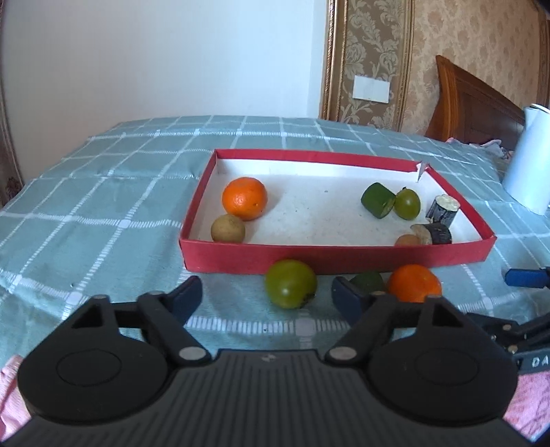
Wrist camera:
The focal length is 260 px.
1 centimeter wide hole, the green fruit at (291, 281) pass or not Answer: no
